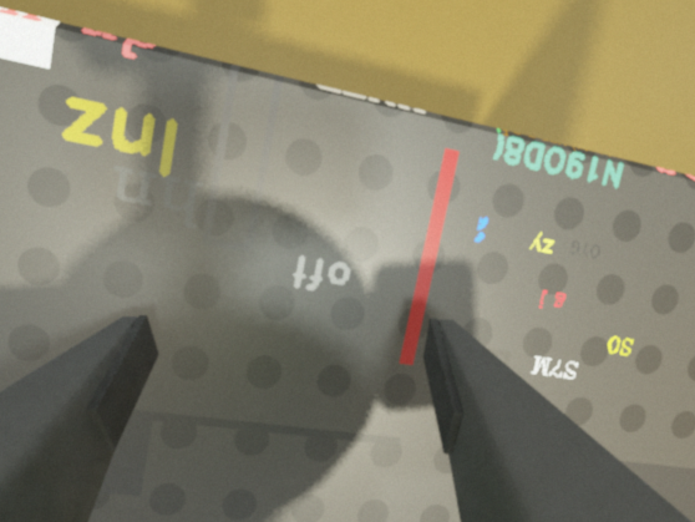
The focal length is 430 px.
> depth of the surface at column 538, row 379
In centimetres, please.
About 13.2 centimetres
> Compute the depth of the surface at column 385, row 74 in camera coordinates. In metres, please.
About 0.728 metres
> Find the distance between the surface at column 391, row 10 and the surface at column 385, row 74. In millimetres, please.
About 103 millimetres
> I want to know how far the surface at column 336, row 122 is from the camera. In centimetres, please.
About 11.0 centimetres
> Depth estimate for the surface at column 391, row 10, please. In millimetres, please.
About 713 millimetres
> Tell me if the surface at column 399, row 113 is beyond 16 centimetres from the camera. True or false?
False
